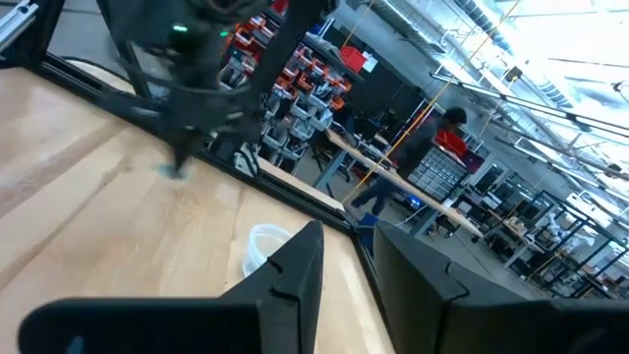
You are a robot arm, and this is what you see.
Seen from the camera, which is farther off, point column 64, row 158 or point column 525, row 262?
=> point column 525, row 262
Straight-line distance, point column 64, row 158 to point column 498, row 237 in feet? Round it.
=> 20
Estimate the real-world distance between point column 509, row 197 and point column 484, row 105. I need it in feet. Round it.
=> 5
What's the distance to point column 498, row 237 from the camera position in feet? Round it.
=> 18
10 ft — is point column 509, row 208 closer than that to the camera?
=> nope
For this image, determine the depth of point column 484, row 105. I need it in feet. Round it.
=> 17
